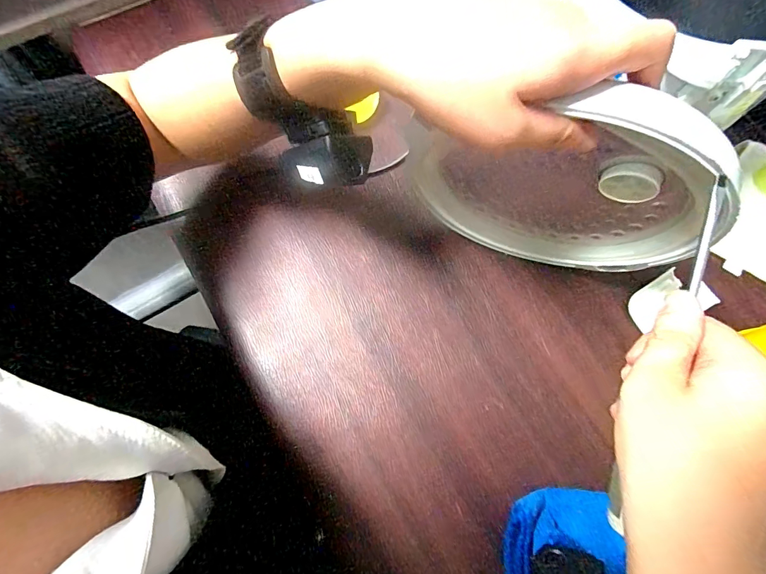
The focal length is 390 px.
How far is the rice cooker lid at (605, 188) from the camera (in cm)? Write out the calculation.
Endpoints: (435, 216), (734, 146)
Actual size ≈ 21.7 cm
Size in the image = sqrt((734 - 435)^2 + (216 - 146)^2) = 307 px
Depth = focal length * actual size / size in the image = 390 * 21.7 / 307 = 27.6 cm
